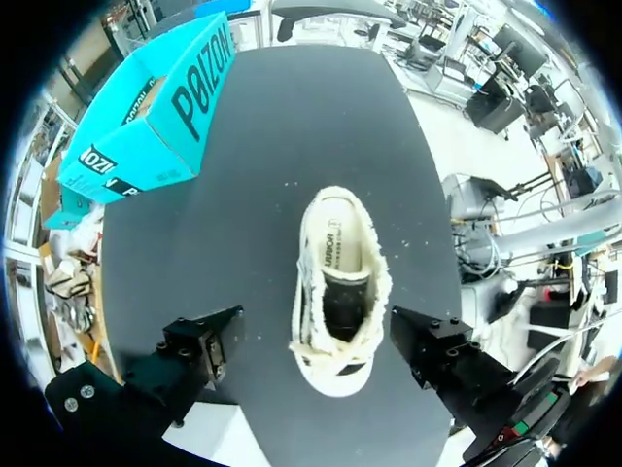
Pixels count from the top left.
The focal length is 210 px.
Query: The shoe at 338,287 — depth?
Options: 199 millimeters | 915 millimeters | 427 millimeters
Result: 199 millimeters
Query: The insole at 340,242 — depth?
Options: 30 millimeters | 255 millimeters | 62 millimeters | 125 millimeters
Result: 255 millimeters
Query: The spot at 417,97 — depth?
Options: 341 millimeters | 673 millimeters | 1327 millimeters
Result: 1327 millimeters
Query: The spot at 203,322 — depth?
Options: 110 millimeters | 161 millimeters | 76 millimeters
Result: 76 millimeters
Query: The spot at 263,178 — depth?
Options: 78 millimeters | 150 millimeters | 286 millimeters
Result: 286 millimeters
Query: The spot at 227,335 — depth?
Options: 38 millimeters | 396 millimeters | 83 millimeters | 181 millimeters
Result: 83 millimeters
